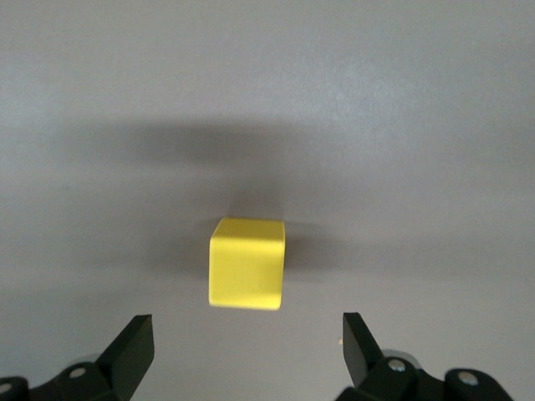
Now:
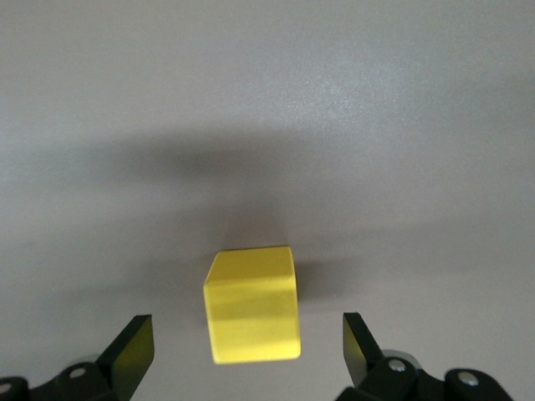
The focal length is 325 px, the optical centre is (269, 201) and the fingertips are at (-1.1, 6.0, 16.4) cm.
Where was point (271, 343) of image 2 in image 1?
[257, 294]
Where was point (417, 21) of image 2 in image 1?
[416, 50]
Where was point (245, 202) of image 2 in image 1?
[251, 179]
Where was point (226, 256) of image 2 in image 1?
[229, 221]
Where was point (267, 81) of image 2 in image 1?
[285, 81]
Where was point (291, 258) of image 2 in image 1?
[284, 229]
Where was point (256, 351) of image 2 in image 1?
[244, 299]
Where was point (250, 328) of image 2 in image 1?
[242, 280]
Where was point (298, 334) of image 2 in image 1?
[280, 290]
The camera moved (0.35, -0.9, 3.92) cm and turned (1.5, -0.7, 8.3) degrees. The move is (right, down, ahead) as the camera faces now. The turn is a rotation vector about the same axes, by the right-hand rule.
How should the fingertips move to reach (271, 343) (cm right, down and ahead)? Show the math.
Same point in image 1: (257, 294)
Lens distortion: small
With the camera's turn undone = (257, 294) rotated by (-1.5, 0.7, -8.3) degrees = (275, 304)
Parallax in y = 304 - 343 = -39 px
Pixels from centre = 304 - 201 = 103 px
Depth = (focal length * move down - pixels from centre * move ahead) / parallax = (325 * (-0.9) - 103 * 3.92) / (-39) = (-292.5 - 403.76) / (-39) = -696.26 / (-39) = 17.9 cm
Right of the camera = (x - centre x) * depth / focal length = (271 - 269) * 17.9 / 325 = 0.1 cm
Down from the camera = (y - centre y) * depth / focal length = (343 - 201) * 17.9 / 325 = 7.8 cm
Offset = (right, down, depth) - fingertips = (0.1, 7.8, 17.9) - (-1.1, 6.0, 16.4) = (1.2, 1.8, 1.5) cm
Between the fingers? no
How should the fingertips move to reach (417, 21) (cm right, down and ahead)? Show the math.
Same point in image 1: (416, 50)
Lens distortion: small
With the camera's turn undone = (416, 50) rotated by (-1.5, 0.7, -8.3) degrees = (396, 40)
Parallax in x = 396 - 417 = -21 px
Pixels from centre = 396 - 269 = 127 px
Depth = (focal length * move right - pixels from centre * move ahead) / parallax = (325 * 0.35 - 127 * 3.92) / (-21) = (113.75 - 497.84) / (-21) = -384.09 / (-21) = 18.3 cm
Right of the camera ~ 8.5 cm
Down from the camera ~ -10.3 cm
Offset = (right, down, depth) - fingertips = (8.5, -10.3, 18.3) - (-1.1, 6.0, 16.4) = (9.6, -16.3, 1.9) cm
Between the fingers? no
